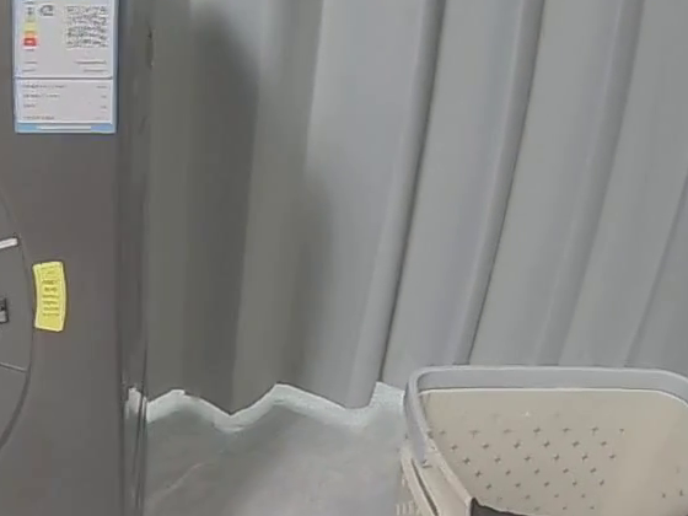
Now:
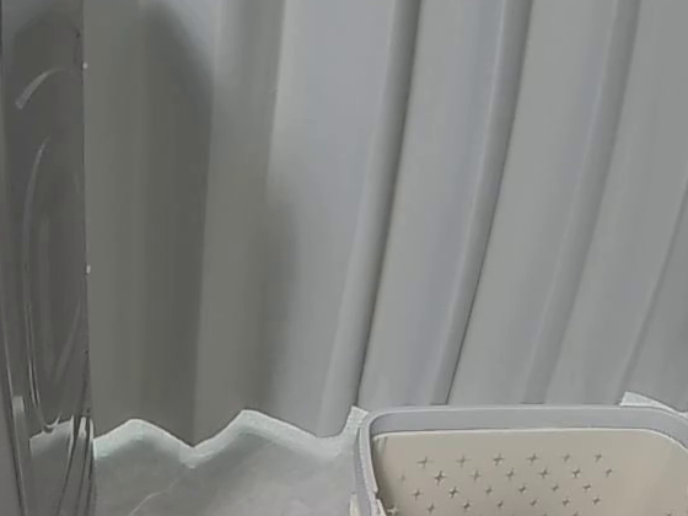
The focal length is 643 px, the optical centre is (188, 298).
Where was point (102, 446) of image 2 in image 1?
[153, 413]
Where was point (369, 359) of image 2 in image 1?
[393, 338]
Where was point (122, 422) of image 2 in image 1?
[167, 391]
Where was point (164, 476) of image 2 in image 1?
[208, 446]
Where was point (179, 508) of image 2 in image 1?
[224, 476]
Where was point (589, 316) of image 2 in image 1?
[597, 301]
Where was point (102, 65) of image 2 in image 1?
[155, 63]
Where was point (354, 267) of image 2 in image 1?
[384, 252]
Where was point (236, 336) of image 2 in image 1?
[273, 316]
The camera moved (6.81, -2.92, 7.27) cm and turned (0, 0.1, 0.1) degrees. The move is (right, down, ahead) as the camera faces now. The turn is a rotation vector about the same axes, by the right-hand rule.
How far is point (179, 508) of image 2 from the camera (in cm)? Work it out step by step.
In image 1: (224, 476)
Lens distortion: small
Corrected for the turn = (224, 476) rotated by (0, -0.1, -0.1) degrees = (223, 476)
Shift in x = 223 - 179 = 44 px
Pixels from centre = 223 - 188 = 35 px
Depth = (focal length * move right - pixels from centre * move ahead) / shift = (643 * 6.81 - 35 * 7.27) / 44 = (4378.83 - 254.45) / 44 = 4124.38 / 44 = 93.7 cm
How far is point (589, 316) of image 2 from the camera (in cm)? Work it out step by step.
In image 1: (597, 301)
Lens distortion: too large to triangulate
Depth ~ 108.7 cm
